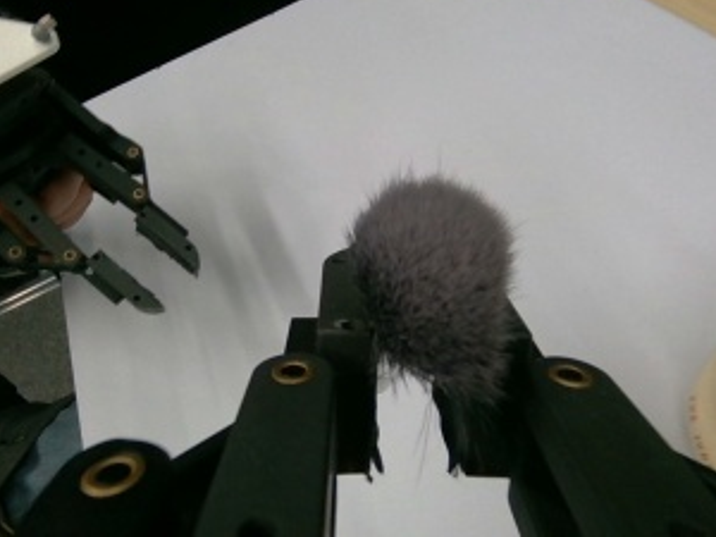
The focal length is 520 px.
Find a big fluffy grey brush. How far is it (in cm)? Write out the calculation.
Position in the image: (430, 237)
Edge pixels: (361, 284), (507, 290)
Size in the image = sqrt((507 - 361)^2 + (290 - 284)^2) = 146 px
Physical size ≈ 2.3 cm
Depth = focal length * physical size / size in the image = 520 * 2.3 / 146 = 8.2 cm
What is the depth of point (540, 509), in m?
0.066
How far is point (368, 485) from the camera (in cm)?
25.7
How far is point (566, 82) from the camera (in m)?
0.376
